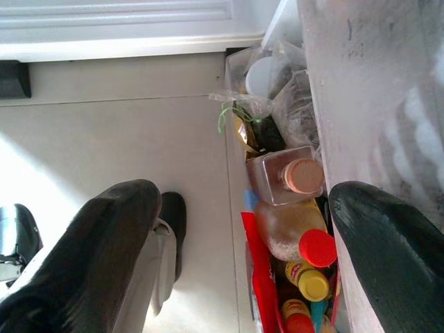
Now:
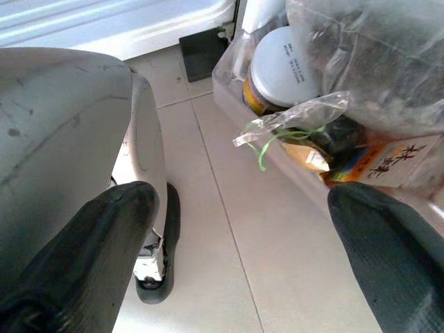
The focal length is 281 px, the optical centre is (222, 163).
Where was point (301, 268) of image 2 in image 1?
hidden
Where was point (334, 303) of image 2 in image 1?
hidden
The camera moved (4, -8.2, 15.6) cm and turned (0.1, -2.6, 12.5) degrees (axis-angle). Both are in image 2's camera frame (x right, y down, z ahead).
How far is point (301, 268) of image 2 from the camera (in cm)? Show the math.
In image 1: hidden, so can't triangulate
Depth: about 53.9 cm
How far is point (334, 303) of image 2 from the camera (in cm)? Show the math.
In image 1: hidden, so can't triangulate
Depth: about 53.1 cm
